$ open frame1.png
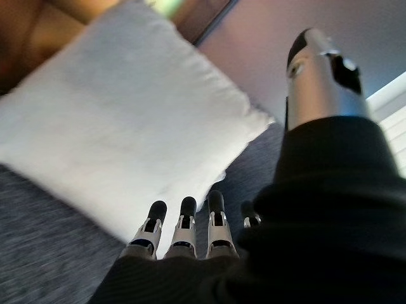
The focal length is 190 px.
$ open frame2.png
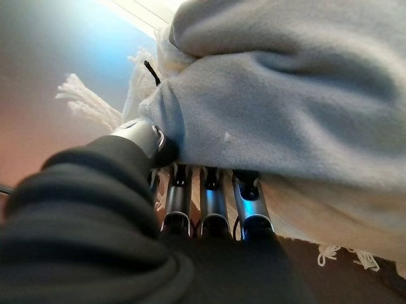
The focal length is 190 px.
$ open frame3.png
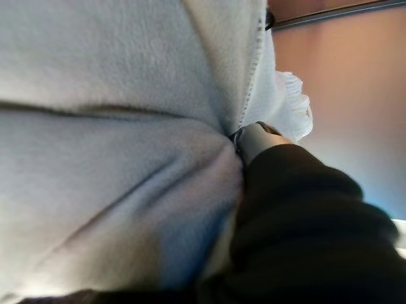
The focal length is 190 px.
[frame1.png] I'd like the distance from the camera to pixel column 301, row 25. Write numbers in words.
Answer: Seventy-four centimetres
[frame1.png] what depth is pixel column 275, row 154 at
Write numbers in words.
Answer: Sixty-three centimetres
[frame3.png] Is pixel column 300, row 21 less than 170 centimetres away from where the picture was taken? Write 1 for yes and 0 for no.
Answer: 1
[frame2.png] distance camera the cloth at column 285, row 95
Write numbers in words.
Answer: Eight centimetres
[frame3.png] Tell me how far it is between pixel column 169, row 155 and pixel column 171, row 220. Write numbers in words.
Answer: Two centimetres
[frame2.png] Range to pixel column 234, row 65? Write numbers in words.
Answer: Eight centimetres
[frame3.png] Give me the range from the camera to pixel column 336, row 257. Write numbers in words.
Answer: Four centimetres
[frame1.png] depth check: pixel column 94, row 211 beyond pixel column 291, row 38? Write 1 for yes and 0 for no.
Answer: 0
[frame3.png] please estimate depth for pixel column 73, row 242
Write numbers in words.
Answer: Five centimetres
